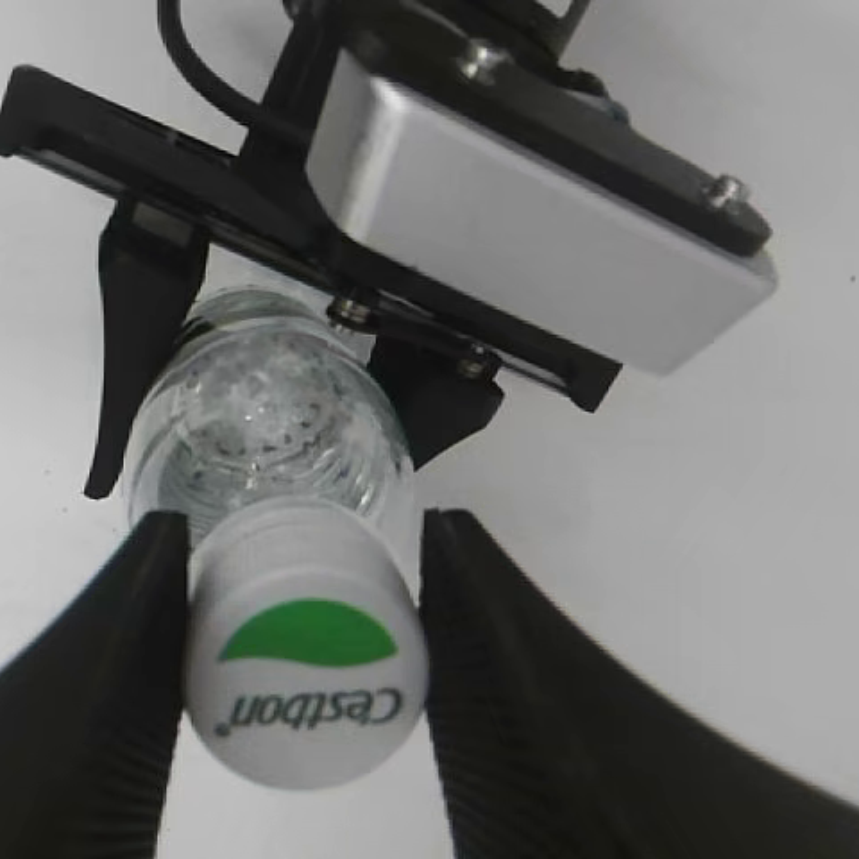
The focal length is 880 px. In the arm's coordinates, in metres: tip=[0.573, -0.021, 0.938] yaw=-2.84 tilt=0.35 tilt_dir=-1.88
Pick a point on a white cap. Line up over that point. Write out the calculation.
White cap: at (306, 671)
Spot straight below the gripper: (309, 580)
Error right in the image ≈ -0.005 m
Error up in the image ≈ -0.004 m
Image right, in the arm's axes = (cos(yaw), sin(yaw)) = (cos(-2.84), sin(-2.84)) = (-0.955, -0.297)
Image up, in the arm's axes = (-sin(yaw), cos(yaw)) = (0.297, -0.955)
Move = error right * image right + error up * image up = -0.005 * (-0.955, -0.297) + (-0.004) * (0.297, -0.955) = (0.004, 0.005) m
Target = tip + move = (0.573, -0.021) + (0.004, 0.005) = (0.577, -0.016) m
Length of the move = sqrt(0.004^2 + 0.005^2) = 0.006 m
Lined up before moving (within 0.02 m)? 0.006 < 0.02, so yes
